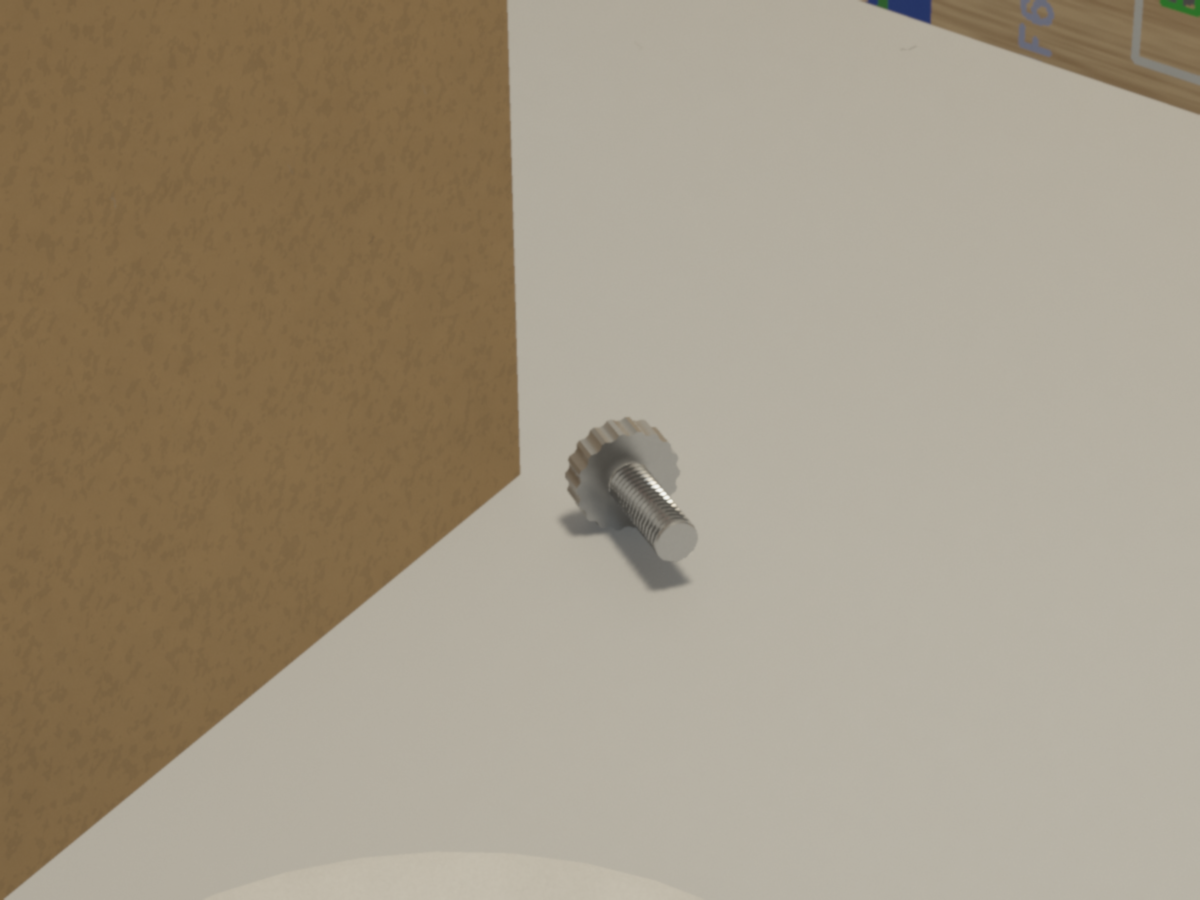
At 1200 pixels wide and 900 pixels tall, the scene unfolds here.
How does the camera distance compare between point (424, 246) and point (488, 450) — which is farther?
point (488, 450)

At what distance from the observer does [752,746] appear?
67.3cm

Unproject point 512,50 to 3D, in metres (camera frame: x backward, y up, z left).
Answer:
(-0.965, 0.112, 0.025)

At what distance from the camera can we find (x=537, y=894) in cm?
60.9

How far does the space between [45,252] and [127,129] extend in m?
0.028

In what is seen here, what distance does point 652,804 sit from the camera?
65.7 cm

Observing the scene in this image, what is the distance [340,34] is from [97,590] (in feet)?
0.380

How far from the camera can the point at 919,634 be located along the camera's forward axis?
70.6 cm

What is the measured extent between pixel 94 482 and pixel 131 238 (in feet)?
0.149

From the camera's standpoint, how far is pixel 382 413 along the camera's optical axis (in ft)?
2.315

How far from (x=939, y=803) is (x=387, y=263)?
155mm

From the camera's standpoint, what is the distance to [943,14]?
41.37 inches

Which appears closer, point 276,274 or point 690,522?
point 276,274

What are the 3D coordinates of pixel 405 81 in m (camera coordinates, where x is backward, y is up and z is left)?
(-0.681, 0.073, 0.038)

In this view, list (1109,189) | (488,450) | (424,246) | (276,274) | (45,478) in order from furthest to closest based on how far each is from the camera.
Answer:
(1109,189) → (488,450) → (424,246) → (276,274) → (45,478)

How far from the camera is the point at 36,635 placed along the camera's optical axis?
0.621 metres

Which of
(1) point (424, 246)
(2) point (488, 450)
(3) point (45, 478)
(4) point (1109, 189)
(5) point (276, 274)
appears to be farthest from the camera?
(4) point (1109, 189)

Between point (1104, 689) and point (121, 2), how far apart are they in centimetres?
24.1

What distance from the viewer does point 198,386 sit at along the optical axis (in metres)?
0.646

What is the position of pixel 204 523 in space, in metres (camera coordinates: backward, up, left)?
(-0.659, -0.014, 0.076)

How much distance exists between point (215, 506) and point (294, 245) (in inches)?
2.06

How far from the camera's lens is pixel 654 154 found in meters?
0.905
